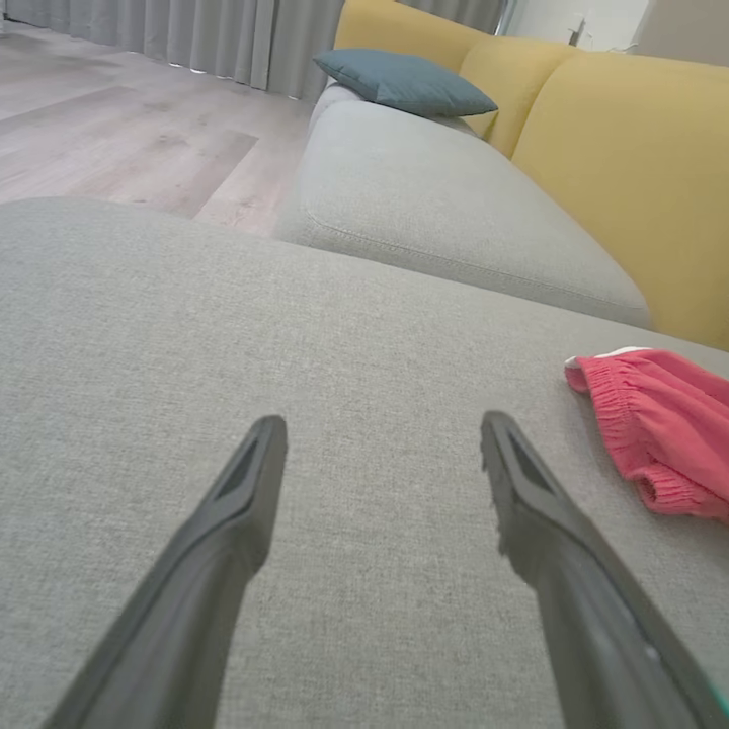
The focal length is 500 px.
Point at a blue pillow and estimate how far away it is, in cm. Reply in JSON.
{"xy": [401, 80], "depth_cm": 152.7}
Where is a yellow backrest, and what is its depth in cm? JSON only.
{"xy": [695, 151], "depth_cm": 77.1}
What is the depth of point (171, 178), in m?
1.516
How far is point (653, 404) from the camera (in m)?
0.266
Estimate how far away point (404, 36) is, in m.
2.439
